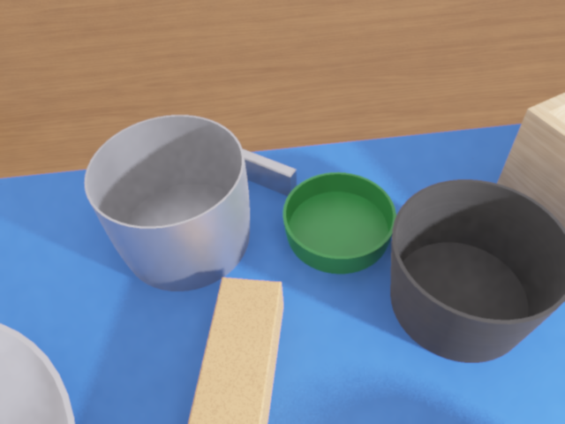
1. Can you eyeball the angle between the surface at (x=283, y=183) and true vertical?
0 deg
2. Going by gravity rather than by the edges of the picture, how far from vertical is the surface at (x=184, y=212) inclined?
90 deg
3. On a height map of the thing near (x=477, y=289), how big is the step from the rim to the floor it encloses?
1.9 inches
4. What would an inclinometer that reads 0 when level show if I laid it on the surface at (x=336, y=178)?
85 deg
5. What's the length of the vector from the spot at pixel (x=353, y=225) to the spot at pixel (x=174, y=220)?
4.4 inches
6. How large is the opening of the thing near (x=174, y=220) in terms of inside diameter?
3.2 inches
